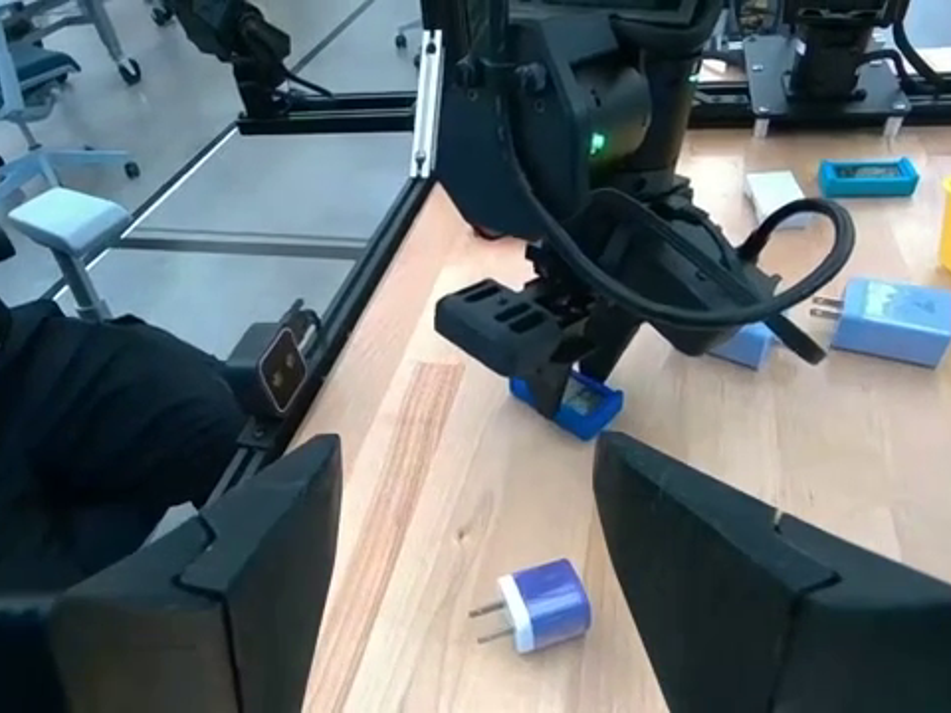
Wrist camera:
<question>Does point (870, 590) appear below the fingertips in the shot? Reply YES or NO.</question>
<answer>YES</answer>
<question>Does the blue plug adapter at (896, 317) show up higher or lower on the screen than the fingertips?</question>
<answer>Higher</answer>
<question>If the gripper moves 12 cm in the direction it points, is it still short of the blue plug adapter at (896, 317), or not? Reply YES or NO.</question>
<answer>YES</answer>
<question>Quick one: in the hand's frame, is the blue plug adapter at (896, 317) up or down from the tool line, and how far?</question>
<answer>Down 5.5 cm</answer>
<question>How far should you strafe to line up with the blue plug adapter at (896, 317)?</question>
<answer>Right 26.8 cm</answer>
